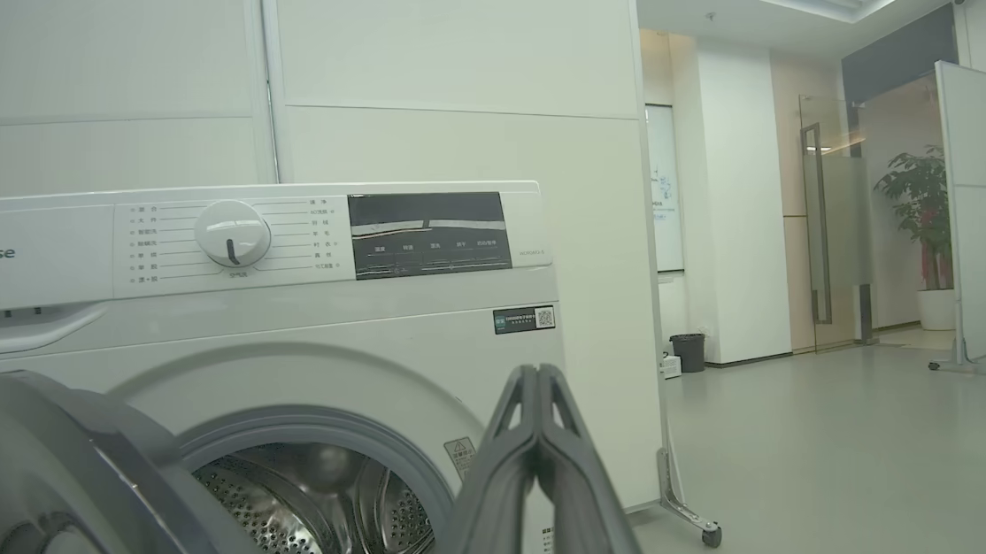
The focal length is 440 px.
grip width for the dial at <232, 232> (mm) = 51
the dial at <232, 232> depth (from camera) (mm) = 316
the QR sticker at <524, 319> distance from viewpoint (mm) = 406
